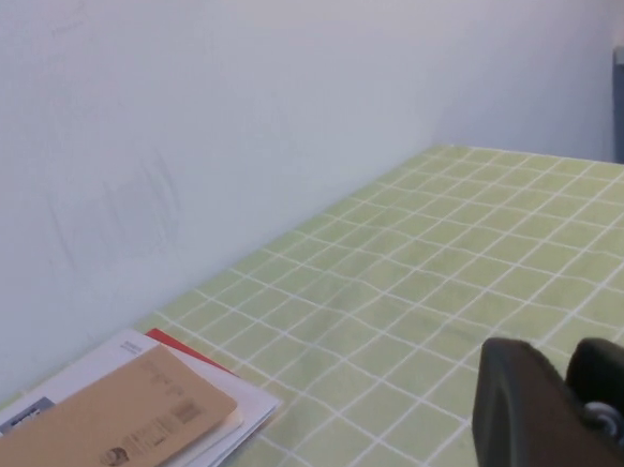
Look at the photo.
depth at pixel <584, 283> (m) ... 0.560
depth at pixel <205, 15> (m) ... 0.637
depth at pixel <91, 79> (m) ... 0.578
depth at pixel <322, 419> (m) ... 0.480
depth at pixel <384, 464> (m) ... 0.430
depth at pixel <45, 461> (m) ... 0.451
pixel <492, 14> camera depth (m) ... 0.938
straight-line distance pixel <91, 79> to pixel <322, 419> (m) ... 0.355
